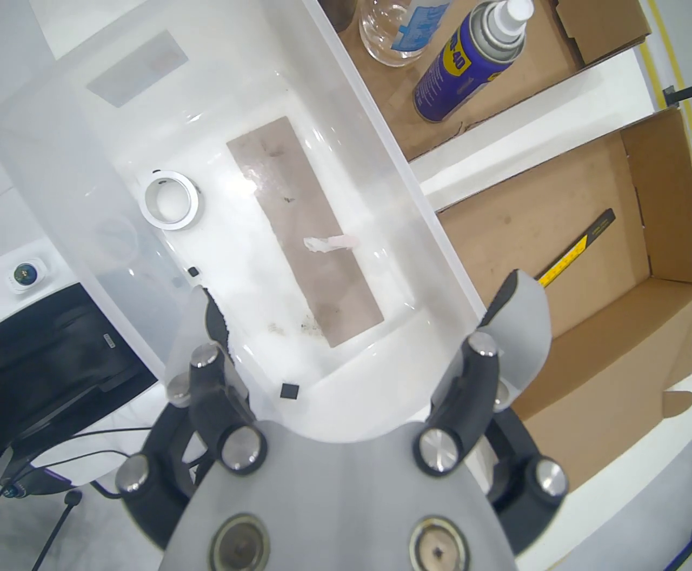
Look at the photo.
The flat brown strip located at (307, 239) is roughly 0.057 m across.
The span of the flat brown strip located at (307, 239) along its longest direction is 0.215 m.
